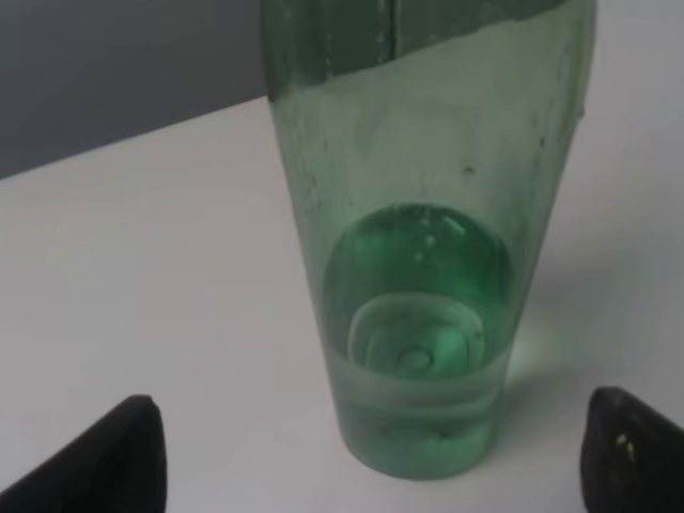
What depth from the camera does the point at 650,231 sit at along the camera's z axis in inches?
11.62

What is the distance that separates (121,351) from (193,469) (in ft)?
0.211

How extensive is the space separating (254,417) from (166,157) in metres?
0.169

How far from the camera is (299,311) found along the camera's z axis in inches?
10.79

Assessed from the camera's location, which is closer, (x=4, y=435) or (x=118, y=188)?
(x=4, y=435)

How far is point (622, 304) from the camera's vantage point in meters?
0.268

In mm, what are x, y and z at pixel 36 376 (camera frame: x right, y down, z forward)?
(-123, 46, 259)

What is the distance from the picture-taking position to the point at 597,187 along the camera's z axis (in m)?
0.316

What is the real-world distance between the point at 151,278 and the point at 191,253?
2.1 cm

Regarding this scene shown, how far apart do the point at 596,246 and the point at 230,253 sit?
165 millimetres

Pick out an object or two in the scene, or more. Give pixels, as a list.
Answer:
- bottle [423,266]

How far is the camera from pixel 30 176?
34.4 cm

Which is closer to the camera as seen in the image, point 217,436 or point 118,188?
point 217,436

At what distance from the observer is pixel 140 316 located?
0.908 ft

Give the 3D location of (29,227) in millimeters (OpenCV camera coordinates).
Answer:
(-155, -16, 318)

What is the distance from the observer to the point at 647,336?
256 mm

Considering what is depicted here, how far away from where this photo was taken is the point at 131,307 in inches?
11.04
